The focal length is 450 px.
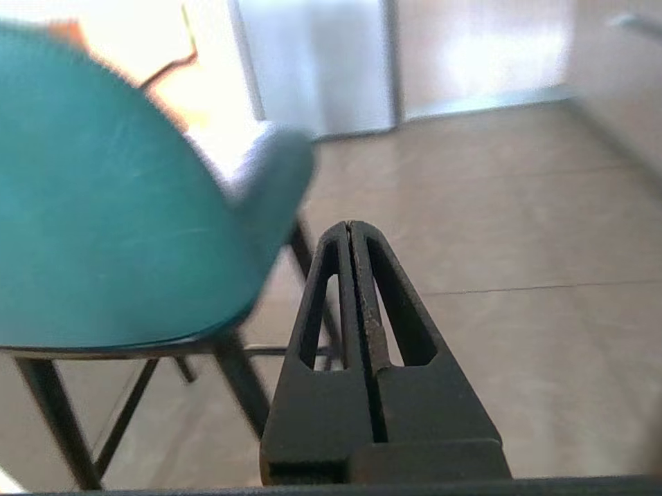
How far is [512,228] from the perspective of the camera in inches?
54.47

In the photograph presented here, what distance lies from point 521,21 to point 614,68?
0.409m

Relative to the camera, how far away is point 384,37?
1.853m

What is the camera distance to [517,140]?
1.832 metres

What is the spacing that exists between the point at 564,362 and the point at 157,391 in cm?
93.4

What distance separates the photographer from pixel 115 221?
291 millimetres

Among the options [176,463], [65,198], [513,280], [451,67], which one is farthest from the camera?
[451,67]

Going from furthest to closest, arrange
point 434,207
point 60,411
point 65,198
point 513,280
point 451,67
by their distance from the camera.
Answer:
point 451,67 > point 434,207 > point 513,280 > point 60,411 > point 65,198

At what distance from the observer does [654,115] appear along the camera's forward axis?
4.905 feet

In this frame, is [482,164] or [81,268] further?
[482,164]

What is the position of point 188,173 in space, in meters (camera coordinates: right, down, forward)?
(-0.095, -0.050, 0.295)

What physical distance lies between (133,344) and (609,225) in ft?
4.478

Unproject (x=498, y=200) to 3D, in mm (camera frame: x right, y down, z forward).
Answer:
(564, -158, 1510)

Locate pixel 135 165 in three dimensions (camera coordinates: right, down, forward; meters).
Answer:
(-0.120, -0.051, 0.268)

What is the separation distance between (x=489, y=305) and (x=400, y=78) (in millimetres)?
1287

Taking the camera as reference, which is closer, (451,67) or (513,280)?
(513,280)

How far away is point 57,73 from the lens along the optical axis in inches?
8.90

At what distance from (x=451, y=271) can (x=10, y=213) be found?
1134 millimetres

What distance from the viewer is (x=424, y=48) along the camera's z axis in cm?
195.0

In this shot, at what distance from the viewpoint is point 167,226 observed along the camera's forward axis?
12.08 inches

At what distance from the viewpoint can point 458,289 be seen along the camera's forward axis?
121.2cm

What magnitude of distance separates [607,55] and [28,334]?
2131 millimetres

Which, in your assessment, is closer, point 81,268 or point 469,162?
point 81,268
